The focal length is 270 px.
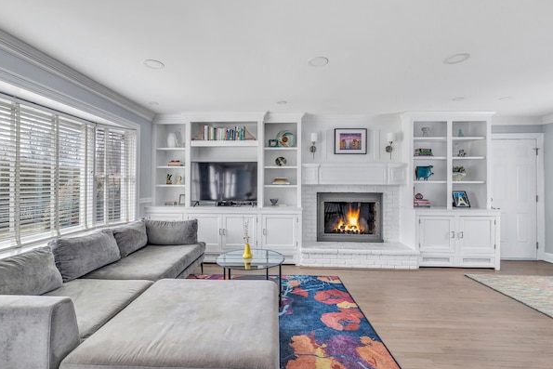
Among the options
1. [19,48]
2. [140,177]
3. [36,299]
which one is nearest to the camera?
[36,299]

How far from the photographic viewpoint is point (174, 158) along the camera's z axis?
4629 mm

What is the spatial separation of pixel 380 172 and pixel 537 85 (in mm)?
1943

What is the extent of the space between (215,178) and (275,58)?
2358 millimetres

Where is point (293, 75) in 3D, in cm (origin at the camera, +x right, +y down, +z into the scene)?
(17, -110, 273)

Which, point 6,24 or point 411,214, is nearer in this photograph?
point 6,24

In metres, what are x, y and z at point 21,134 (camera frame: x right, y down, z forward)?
(-2.28, -0.45, 2.36)

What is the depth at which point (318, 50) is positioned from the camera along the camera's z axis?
2222mm

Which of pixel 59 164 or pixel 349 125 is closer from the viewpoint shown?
pixel 59 164

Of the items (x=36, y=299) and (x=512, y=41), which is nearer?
(x=36, y=299)

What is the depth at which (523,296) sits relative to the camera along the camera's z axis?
301 cm

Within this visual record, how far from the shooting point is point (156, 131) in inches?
172

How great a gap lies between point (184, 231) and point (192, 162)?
1.30 metres

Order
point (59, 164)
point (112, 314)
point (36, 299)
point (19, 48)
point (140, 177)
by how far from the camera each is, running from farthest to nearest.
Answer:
1. point (140, 177)
2. point (59, 164)
3. point (19, 48)
4. point (112, 314)
5. point (36, 299)

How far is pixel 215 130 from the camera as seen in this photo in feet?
13.8

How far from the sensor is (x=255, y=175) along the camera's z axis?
4.25 m

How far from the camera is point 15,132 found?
229 centimetres

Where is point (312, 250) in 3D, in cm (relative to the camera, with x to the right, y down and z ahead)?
(53, 98, 396)

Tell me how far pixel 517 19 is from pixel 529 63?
952 mm

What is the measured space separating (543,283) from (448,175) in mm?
1723

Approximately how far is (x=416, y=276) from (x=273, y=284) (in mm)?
2565

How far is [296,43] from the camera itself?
2.10 m

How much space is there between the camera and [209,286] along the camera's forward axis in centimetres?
195
